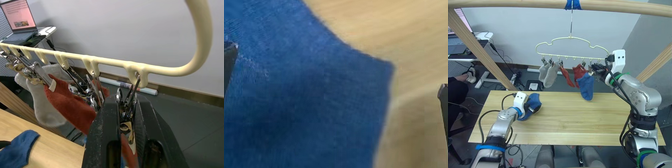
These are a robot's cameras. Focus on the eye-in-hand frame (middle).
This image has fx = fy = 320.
[request] Report the depth value at the sock near (281, 107). In centimeters, please.
[reply] roughly 12.3 cm
[request] For the spot at pixel (301, 3) and the spot at pixel (445, 92), whose distance to the camera is larger?
[reply] the spot at pixel (301, 3)
[request] What's the as-the-crow-flies distance from the sock near (281, 107) to the spot at pixel (301, 3), in centimeters?
[reply] roughly 5.6 cm
[request] Tell me the distance from the viewpoint to the spot at pixel (360, 8). In centimeters, please.
[reply] roughly 16.4 cm
[request] how much further is the spot at pixel (446, 39) than the spot at pixel (339, 165) from the cam
In centimeters, please.
[reply] roughly 4.3 cm
[request] camera to the spot at pixel (440, 8) longer than camera to the spot at pixel (307, 114)? True or false?
[reply] true
